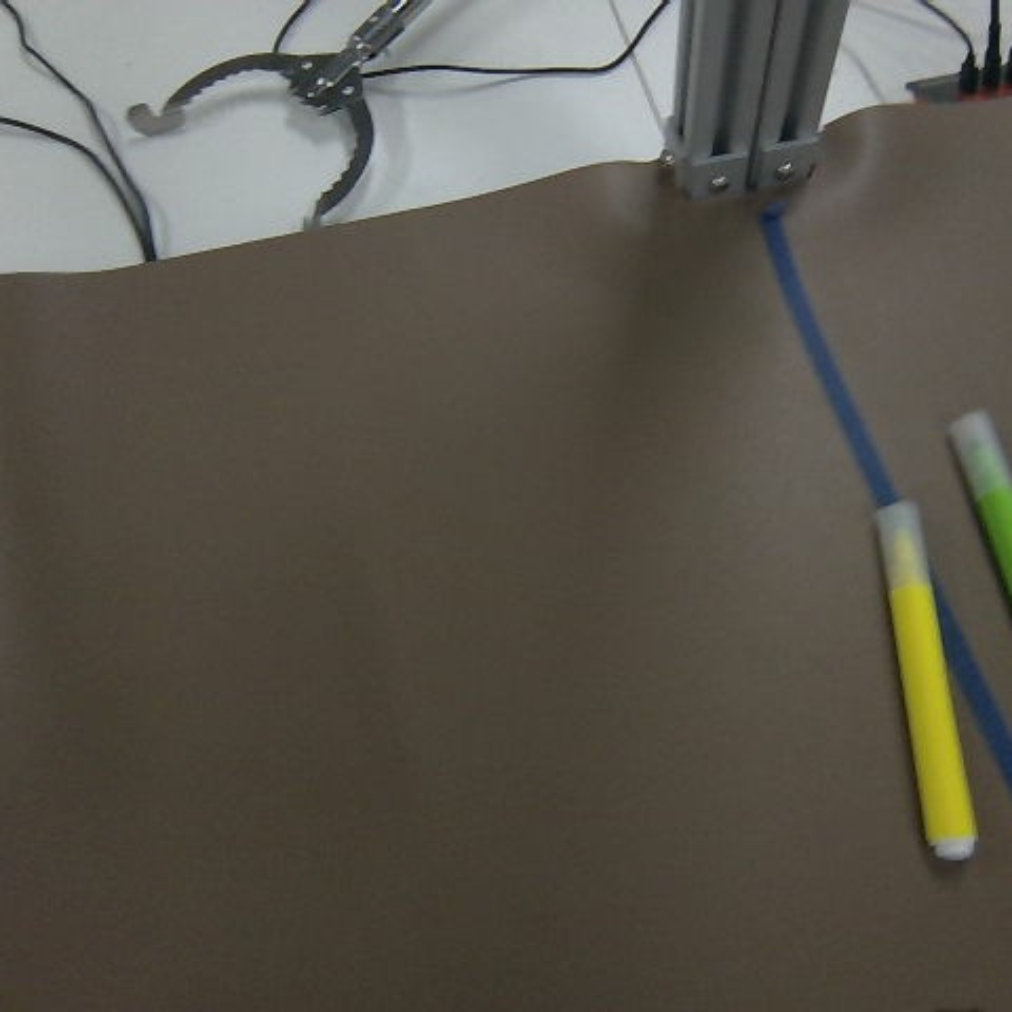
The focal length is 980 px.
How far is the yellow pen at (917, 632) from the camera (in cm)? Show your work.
True span ≈ 13.6 cm
Opposite edges: (896, 503), (955, 858)
Apparent span = √((955 - 896)² + (858 - 503)²) = 360 px
Distance = focal length · true span / apparent span = 980 · 13.6 / 360 = 37.0 cm
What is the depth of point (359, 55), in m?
0.62
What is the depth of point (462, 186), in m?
0.62
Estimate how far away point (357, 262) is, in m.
0.44
